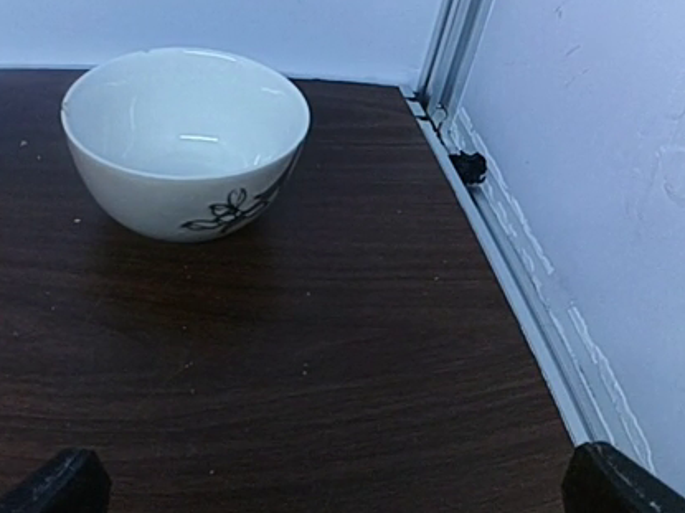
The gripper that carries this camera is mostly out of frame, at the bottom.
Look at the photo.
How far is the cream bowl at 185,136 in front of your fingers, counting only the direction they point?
~22.5 cm

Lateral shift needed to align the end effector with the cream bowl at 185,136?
left: 8.1 cm

